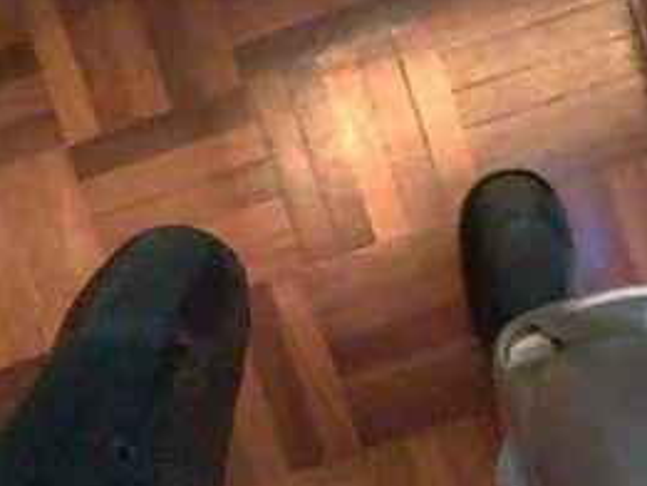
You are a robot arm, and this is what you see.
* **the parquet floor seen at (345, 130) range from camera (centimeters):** 64.5
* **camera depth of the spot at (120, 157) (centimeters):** 66.7
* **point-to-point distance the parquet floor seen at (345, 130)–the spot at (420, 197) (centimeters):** 6.4
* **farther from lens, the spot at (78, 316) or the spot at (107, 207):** spot at (107, 207)
